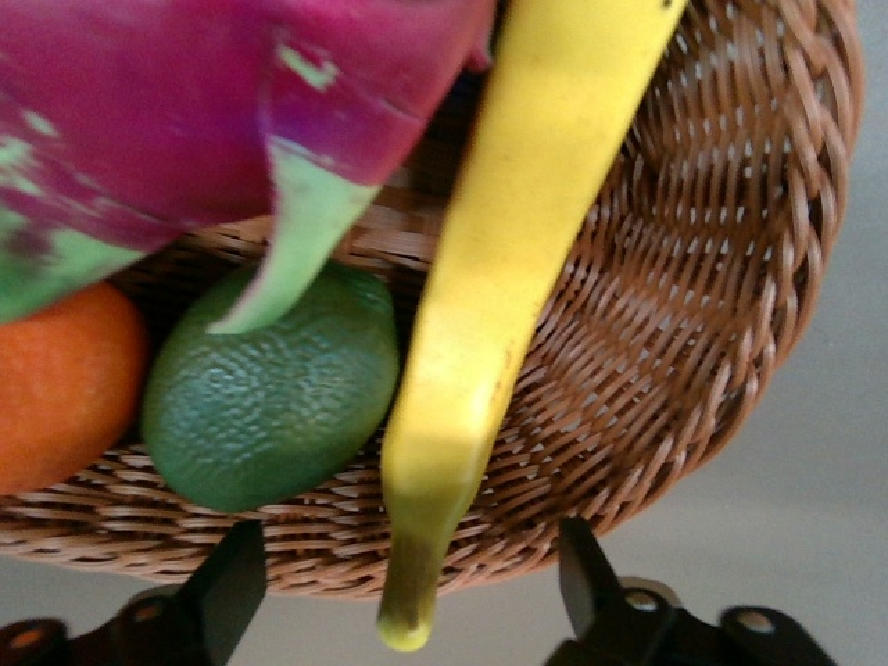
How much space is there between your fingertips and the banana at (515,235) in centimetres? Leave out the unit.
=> 9.5
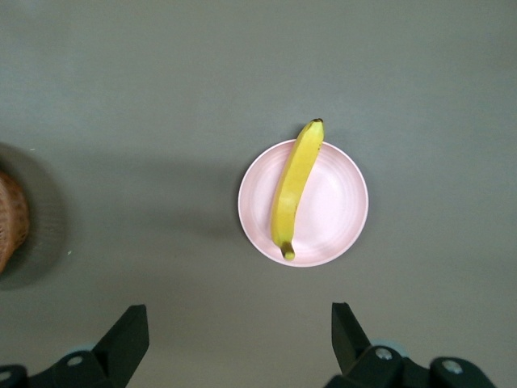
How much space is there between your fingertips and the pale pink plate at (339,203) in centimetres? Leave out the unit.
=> 35.2
